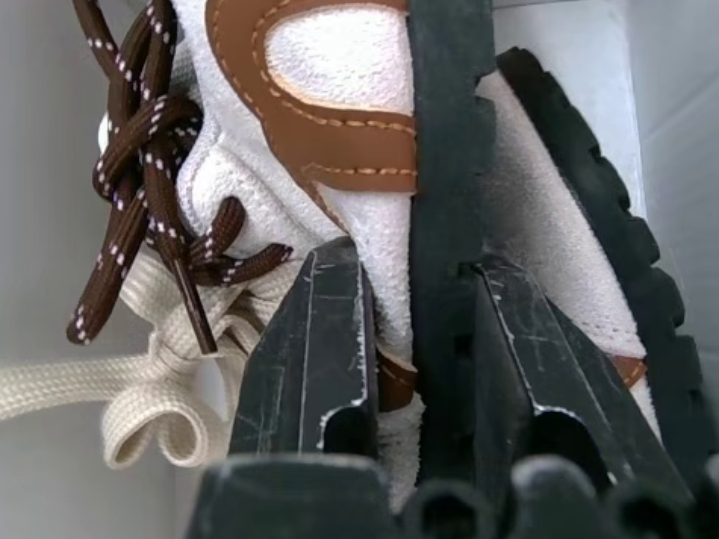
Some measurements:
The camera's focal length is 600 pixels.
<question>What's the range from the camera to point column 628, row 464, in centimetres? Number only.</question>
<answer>6.2</answer>
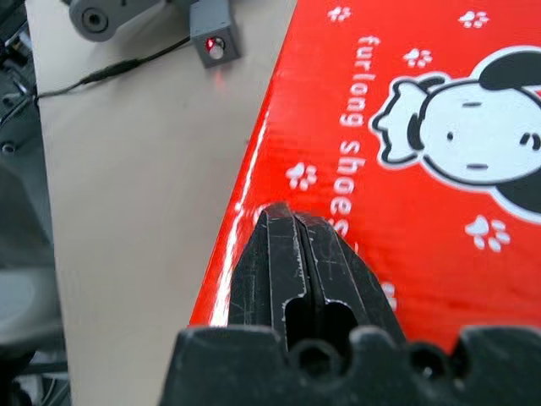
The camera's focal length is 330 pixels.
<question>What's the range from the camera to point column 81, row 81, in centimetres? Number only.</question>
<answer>34.0</answer>
